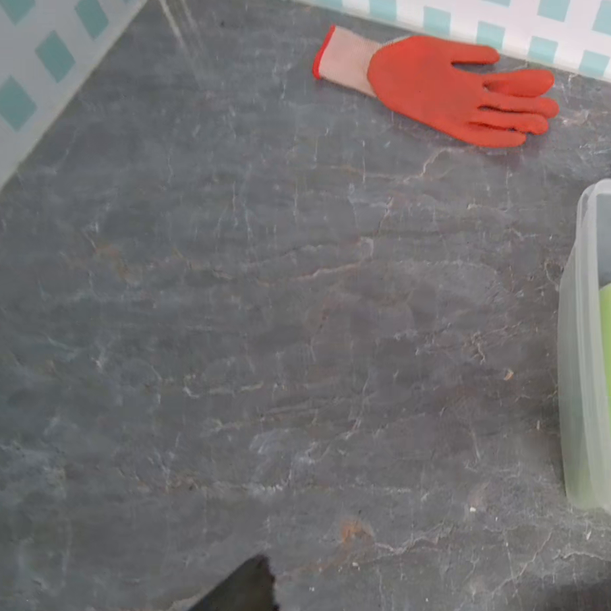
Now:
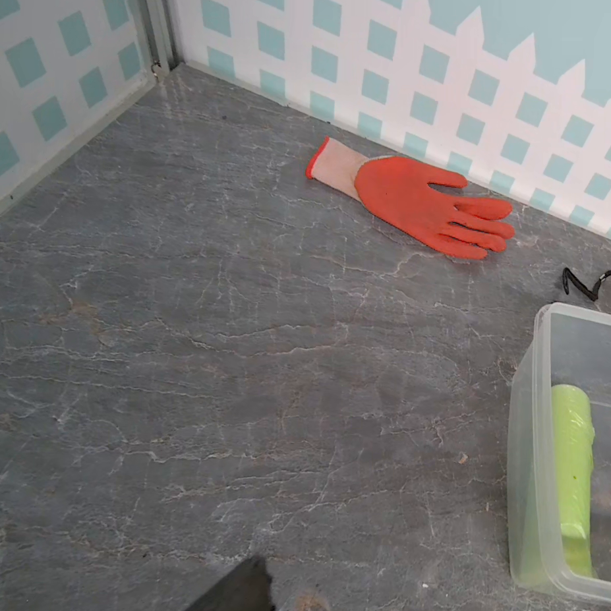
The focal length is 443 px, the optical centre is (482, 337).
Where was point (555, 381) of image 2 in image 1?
[608, 278]
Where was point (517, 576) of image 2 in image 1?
[574, 497]
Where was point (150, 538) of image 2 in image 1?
[194, 471]
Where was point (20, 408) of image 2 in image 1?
[62, 354]
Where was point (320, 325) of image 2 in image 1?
[342, 243]
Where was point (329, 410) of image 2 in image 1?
[359, 333]
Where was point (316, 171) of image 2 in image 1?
[323, 69]
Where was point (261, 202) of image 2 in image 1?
[269, 113]
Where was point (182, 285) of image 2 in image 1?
[198, 215]
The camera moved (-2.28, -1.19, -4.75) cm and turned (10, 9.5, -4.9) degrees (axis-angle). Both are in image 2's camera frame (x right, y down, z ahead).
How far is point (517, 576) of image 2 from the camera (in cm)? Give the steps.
Match in image 1: (574, 497)
Lens distortion: small, but non-square pixels can throw off triangulation
Estimated depth ≈ 31.2 cm
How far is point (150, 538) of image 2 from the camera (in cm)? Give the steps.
Match in image 1: (194, 471)
Lens distortion: small, but non-square pixels can throw off triangulation
Estimated depth ≈ 26.7 cm
